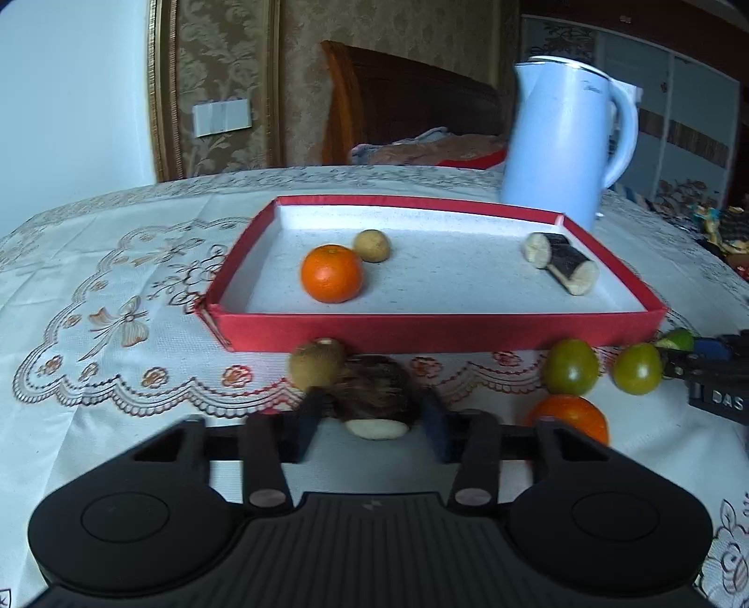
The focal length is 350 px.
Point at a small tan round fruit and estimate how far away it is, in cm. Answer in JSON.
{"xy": [370, 243], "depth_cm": 27.7}
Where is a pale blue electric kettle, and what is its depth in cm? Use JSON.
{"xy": [557, 167], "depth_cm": 37.2}
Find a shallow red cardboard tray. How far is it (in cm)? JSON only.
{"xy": [261, 332], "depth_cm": 18.2}
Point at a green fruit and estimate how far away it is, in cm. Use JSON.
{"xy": [570, 368], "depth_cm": 16.5}
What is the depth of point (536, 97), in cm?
34.9
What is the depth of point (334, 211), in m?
0.33
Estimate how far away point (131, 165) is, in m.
0.68
